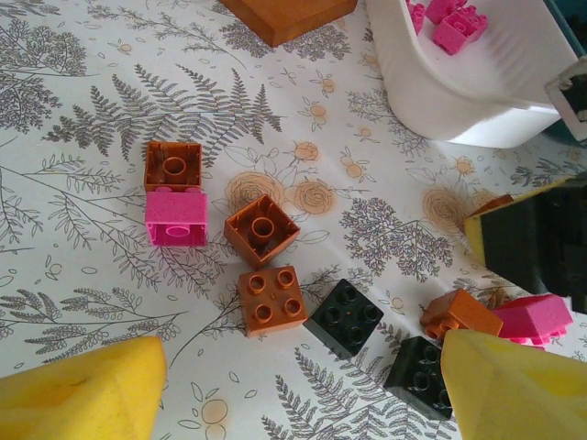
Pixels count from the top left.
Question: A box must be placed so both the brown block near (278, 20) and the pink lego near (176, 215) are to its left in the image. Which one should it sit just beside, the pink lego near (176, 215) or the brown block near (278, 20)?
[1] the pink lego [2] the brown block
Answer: [2]

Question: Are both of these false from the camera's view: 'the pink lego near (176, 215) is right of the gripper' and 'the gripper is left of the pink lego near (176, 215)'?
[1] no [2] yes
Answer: [2]

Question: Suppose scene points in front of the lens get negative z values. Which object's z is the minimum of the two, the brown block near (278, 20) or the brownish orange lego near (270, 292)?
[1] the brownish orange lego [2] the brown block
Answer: [2]

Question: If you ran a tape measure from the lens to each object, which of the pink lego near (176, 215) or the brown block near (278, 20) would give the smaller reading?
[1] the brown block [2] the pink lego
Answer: [2]

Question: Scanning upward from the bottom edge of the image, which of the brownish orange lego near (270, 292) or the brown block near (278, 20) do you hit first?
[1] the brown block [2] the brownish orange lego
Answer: [2]

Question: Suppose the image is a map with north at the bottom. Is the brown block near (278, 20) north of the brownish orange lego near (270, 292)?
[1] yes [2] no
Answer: [2]

